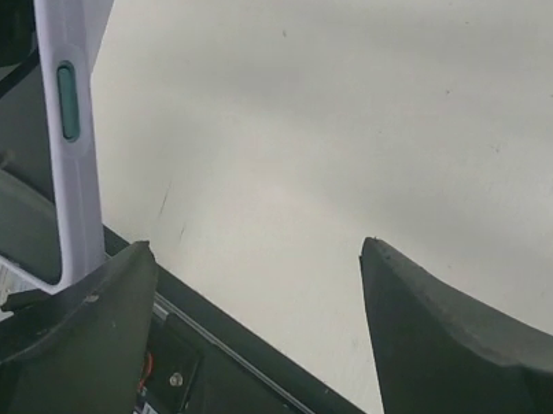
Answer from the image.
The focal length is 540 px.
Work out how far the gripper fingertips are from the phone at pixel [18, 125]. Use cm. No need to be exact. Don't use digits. seven centimetres
